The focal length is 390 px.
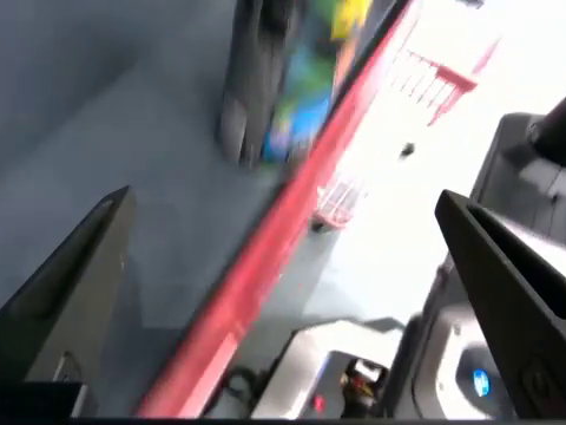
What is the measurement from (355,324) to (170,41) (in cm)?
86.9

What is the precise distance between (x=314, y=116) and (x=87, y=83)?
0.163m

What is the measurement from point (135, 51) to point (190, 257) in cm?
17.2

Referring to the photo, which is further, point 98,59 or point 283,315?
point 283,315

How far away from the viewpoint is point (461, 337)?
39.6 cm

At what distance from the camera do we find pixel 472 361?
1.280 ft

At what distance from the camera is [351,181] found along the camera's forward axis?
1.394 metres

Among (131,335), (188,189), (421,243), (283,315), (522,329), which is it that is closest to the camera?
(522,329)

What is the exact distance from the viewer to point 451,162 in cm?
163.8

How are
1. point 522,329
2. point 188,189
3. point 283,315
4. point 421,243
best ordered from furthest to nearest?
1. point 421,243
2. point 283,315
3. point 188,189
4. point 522,329

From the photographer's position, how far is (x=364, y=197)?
138.3 cm

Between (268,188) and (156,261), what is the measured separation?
0.085 metres

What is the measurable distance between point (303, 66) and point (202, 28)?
159 millimetres

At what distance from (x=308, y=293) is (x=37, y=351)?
120.7 centimetres

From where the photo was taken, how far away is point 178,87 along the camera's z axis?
0.279 meters

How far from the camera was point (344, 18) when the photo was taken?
180 millimetres

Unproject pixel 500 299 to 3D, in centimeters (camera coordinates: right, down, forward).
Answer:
(5.5, 2.2, 10.1)

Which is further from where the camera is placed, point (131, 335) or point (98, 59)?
point (98, 59)

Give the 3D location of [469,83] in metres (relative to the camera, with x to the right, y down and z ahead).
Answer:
(0.337, -0.233, 0.723)

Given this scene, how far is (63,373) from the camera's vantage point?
76 mm

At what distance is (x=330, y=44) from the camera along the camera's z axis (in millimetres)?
190

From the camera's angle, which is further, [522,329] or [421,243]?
[421,243]

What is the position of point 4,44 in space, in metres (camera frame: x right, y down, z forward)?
(-0.201, -0.121, 0.266)
